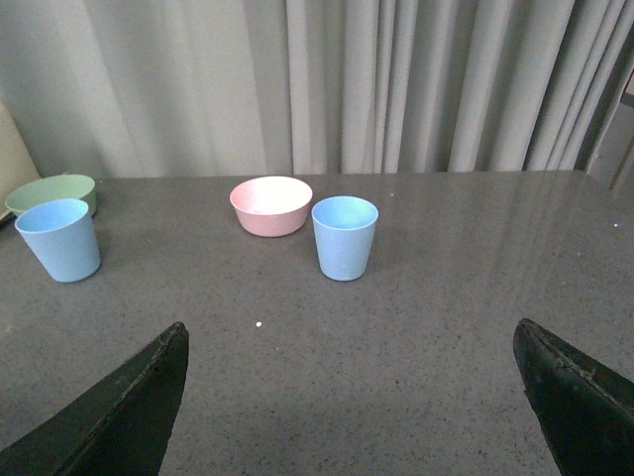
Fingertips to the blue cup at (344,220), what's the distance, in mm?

About 397 mm.

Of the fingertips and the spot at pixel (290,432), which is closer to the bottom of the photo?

The spot at pixel (290,432).

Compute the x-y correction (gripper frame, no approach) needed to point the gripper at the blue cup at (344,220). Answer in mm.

Right: 24 mm; down: 154 mm.

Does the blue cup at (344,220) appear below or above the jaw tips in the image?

Above.

